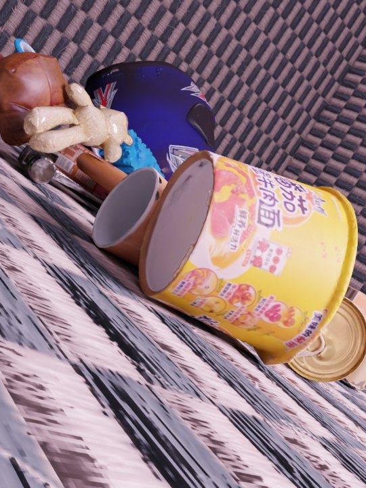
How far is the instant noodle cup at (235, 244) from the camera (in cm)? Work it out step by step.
Edges: (161, 196), (343, 301)
Real span ~ 15.2 cm
Span in pixels = sqrt((343 - 161)**2 + (301 - 196)**2) = 210 px
Focal length ~ 620 px
Depth = focal length * real span / span in pixels = 620 * 15.2 / 210 = 44.9 cm
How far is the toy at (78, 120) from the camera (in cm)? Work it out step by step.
Edges: (23, 124), (132, 140)
Real span ~ 12.7 cm
Span in pixels = sqrt((132 - 23)**2 + (140 - 124)**2) = 110 px
Depth = focal length * real span / span in pixels = 620 * 12.7 / 110 = 71.6 cm
